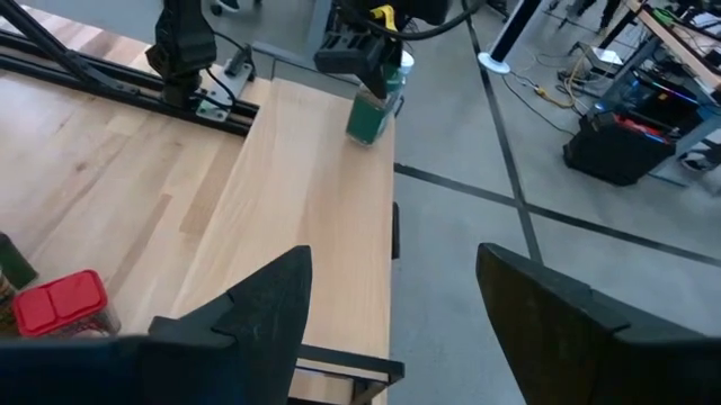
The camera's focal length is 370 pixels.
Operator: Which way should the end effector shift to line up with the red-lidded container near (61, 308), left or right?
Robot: Left
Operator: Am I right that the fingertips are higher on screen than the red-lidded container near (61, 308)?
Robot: Yes
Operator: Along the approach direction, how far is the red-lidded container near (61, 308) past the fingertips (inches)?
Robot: About 7.4 inches
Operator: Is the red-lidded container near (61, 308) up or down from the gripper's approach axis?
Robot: Down
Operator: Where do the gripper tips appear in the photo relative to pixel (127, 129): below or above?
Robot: Below
